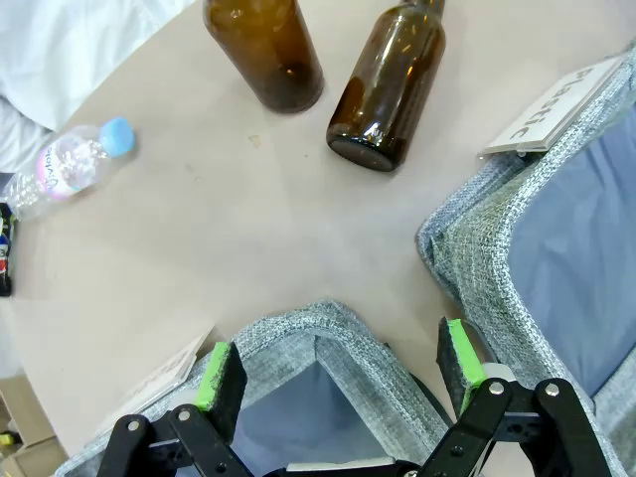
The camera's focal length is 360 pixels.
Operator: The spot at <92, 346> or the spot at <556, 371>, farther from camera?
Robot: The spot at <92, 346> is more distant.
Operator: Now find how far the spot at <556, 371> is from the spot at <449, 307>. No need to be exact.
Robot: Approximately 120 mm.
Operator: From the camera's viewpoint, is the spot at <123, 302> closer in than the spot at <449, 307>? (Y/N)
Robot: N
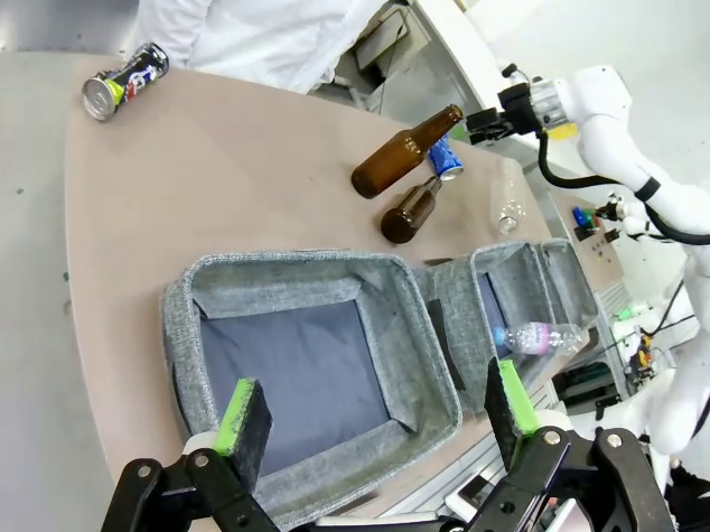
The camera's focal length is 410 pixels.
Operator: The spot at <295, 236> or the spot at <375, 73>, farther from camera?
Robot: The spot at <375, 73> is more distant.
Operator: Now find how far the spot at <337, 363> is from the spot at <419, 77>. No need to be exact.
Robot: Approximately 2064 mm.
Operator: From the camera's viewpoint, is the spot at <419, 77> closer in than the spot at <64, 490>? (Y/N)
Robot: N
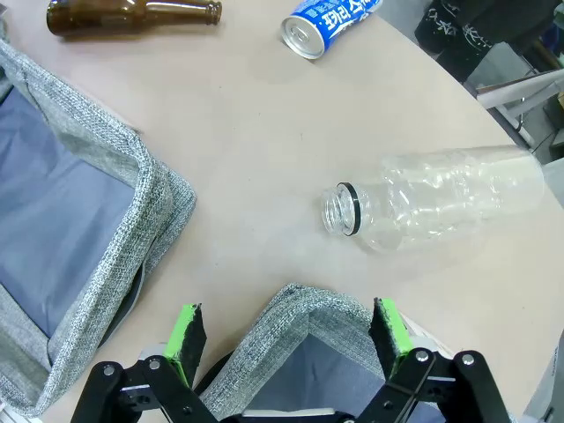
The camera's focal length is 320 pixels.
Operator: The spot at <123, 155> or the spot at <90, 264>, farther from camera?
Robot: The spot at <90, 264> is more distant.
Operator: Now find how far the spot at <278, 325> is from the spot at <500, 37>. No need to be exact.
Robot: Approximately 1170 mm.
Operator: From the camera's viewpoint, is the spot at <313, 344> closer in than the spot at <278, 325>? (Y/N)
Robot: N
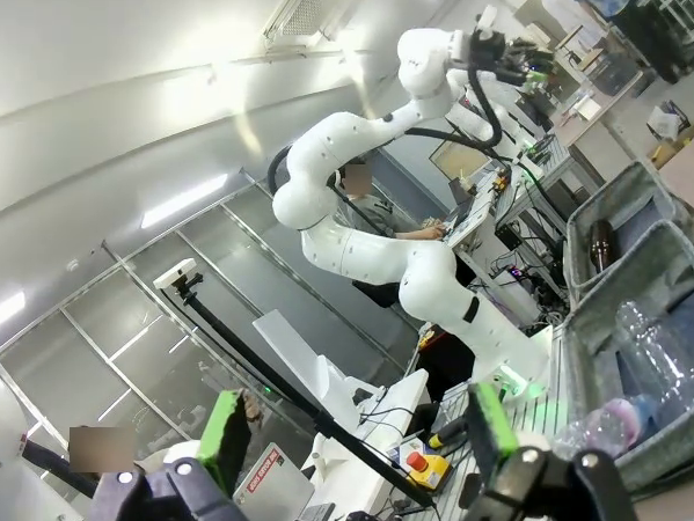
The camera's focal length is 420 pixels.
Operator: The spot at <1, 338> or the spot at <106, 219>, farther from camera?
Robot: The spot at <106, 219> is more distant.
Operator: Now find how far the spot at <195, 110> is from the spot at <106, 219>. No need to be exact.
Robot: Approximately 1009 mm.
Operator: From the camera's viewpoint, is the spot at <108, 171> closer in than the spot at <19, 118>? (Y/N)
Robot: N
